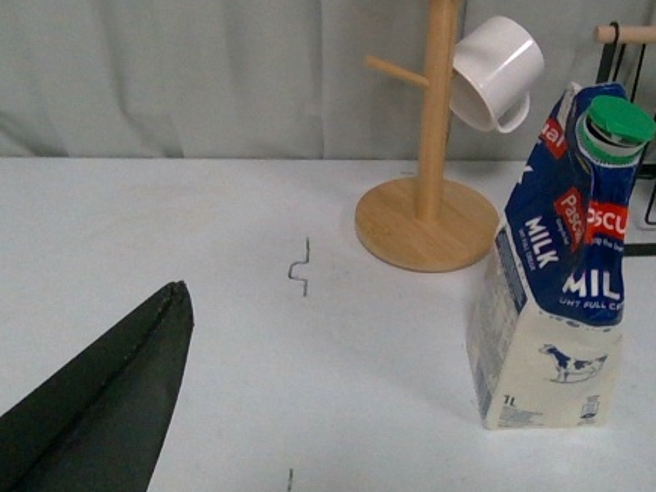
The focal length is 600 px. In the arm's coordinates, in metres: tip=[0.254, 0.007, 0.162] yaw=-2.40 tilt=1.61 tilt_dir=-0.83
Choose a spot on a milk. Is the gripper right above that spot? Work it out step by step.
Milk: at (558, 298)
Spot straight below the gripper: below the image
Error right in the image ≈ 0.088 m
Error up in the image ≈ 0.148 m
Image right, in the arm's axes = (cos(yaw), sin(yaw)) = (cos(-2.40), sin(-2.40)) = (-0.737, -0.675)
Image up, in the arm's axes = (-sin(yaw), cos(yaw)) = (0.675, -0.737)
Move = error right · image right + error up · image up = 0.088 · (-0.737, -0.675) + 0.148 · (0.675, -0.737) = (0.035, -0.168) m
Goal = tip + move = (0.254, 0.007) + (0.035, -0.168) = (0.289, -0.161) m
Distance to move = √(0.035² + (-0.168)²) = 0.172 m
Lined up (within 0.02 m)? 0.172 ≥ 0.02, so no
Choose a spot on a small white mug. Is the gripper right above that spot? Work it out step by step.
Small white mug: at (495, 73)
Spot straight below the gripper: below the image
Error right in the image ≈ 0.091 m
Error up in the image ≈ 0.357 m
Image right, in the arm's axes = (cos(yaw), sin(yaw)) = (cos(-2.40), sin(-2.40)) = (-0.737, -0.675)
Image up, in the arm's axes = (-sin(yaw), cos(yaw)) = (0.675, -0.737)
Move = error right · image right + error up · image up = 0.091 · (-0.737, -0.675) + 0.357 · (0.675, -0.737) = (0.174, -0.325) m
Goal = tip + move = (0.254, 0.007) + (0.174, -0.325) = (0.428, -0.318) m
Distance to move = √(0.174² + (-0.325)²) = 0.369 m
Lined up (within 0.02 m)? 0.369 ≥ 0.02, so no
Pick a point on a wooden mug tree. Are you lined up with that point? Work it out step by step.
Wooden mug tree: at (432, 153)
Spot straight below the gripper: below the image
Error right in the image ≈ 0.048 m
Error up in the image ≈ 0.353 m
Image right, in the arm's axes = (cos(yaw), sin(yaw)) = (cos(-2.40), sin(-2.40)) = (-0.737, -0.675)
Image up, in the arm's axes = (-sin(yaw), cos(yaw)) = (0.675, -0.737)
Move = error right · image right + error up · image up = 0.048 · (-0.737, -0.675) + 0.353 · (0.675, -0.737) = (0.203, -0.293) m
Goal = tip + move = (0.254, 0.007) + (0.203, -0.293) = (0.457, -0.286) m
Distance to move = √(0.203² + (-0.293)²) = 0.356 m
Lined up (within 0.02 m)? 0.356 ≥ 0.02, so no
